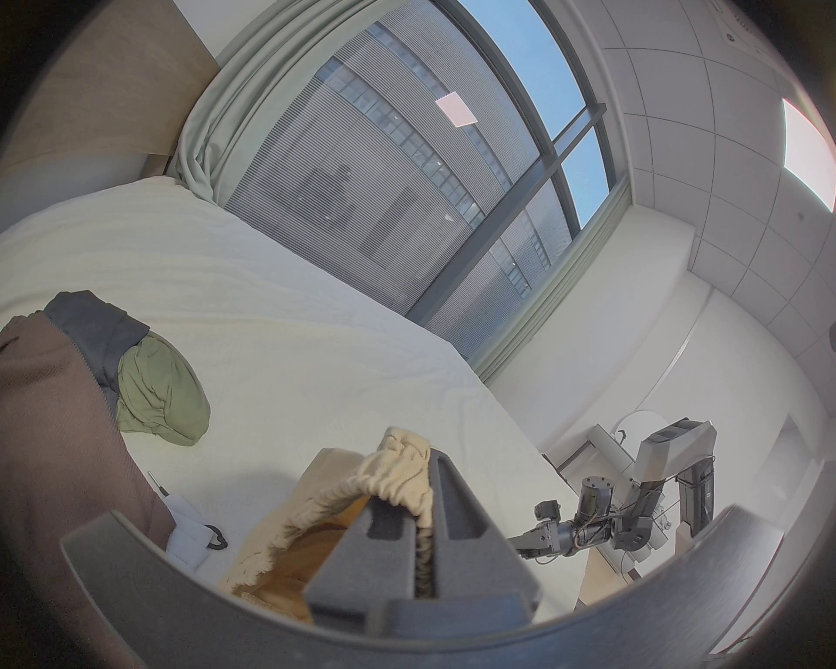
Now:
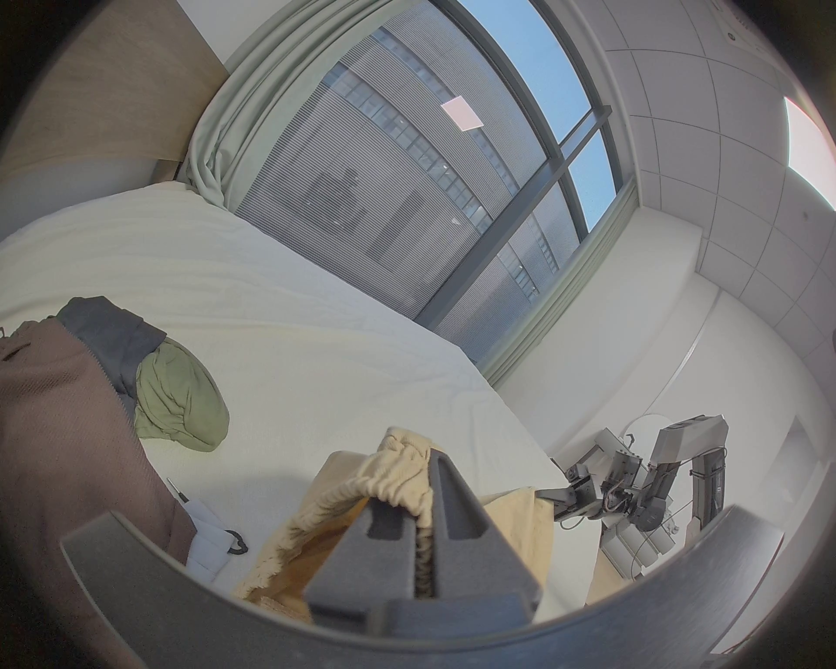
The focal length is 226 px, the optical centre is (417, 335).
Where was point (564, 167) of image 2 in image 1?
[557, 163]
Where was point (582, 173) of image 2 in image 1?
[575, 170]
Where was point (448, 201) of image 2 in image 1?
[440, 197]
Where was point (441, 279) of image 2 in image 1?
[433, 275]
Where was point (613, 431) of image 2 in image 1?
[605, 427]
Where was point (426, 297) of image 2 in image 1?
[417, 293]
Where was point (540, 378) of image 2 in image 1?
[532, 375]
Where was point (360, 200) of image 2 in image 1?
[352, 195]
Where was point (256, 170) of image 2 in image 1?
[247, 165]
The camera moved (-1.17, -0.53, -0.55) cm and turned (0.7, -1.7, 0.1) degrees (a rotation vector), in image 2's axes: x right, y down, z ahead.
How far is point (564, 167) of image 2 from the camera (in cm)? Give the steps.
Match in image 1: (557, 163)
Lens distortion: too large to triangulate
Depth by eye: about 119.6 cm
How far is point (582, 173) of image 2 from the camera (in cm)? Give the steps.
Match in image 1: (575, 170)
Lens distortion: too large to triangulate
Depth by eye: about 132.8 cm
